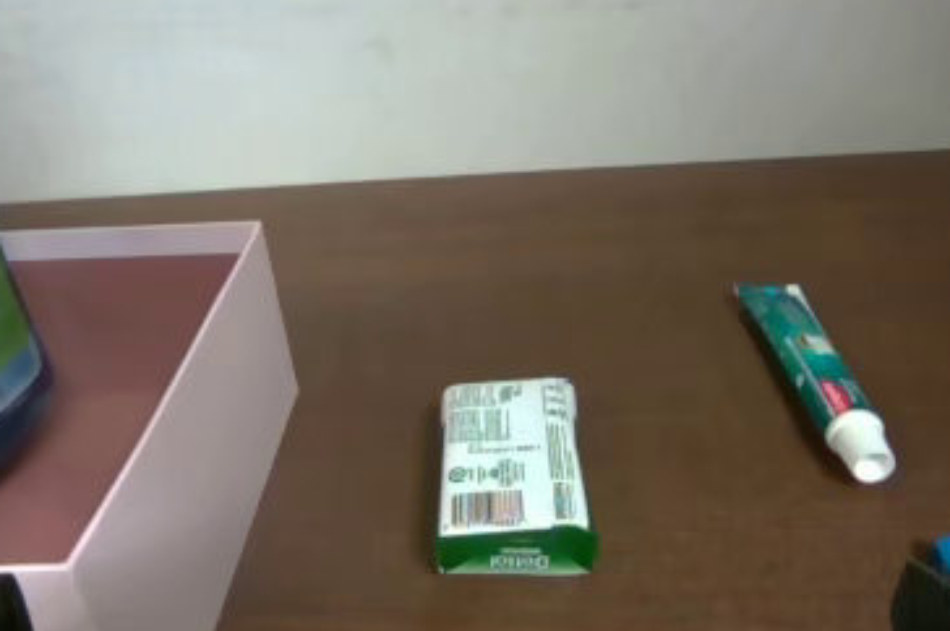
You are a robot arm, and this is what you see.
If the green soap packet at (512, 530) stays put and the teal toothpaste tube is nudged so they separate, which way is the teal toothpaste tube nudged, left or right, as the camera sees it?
right
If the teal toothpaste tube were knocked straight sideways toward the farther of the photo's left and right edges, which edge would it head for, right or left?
left
